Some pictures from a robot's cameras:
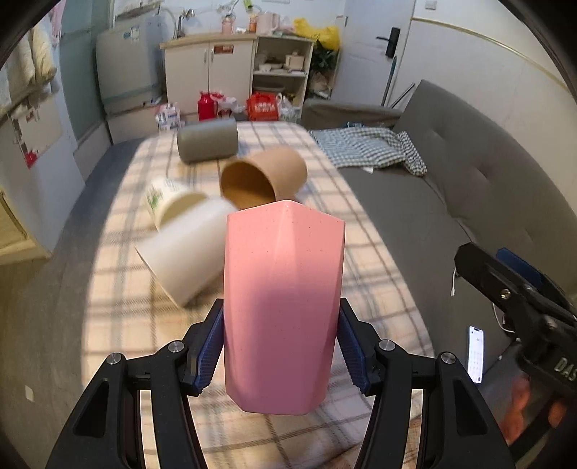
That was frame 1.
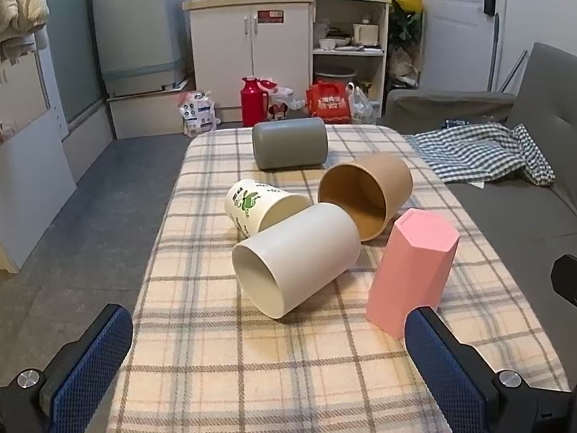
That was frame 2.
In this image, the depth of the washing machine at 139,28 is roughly 159.5 cm.
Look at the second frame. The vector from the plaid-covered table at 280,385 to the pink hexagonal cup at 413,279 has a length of 12.8 cm.
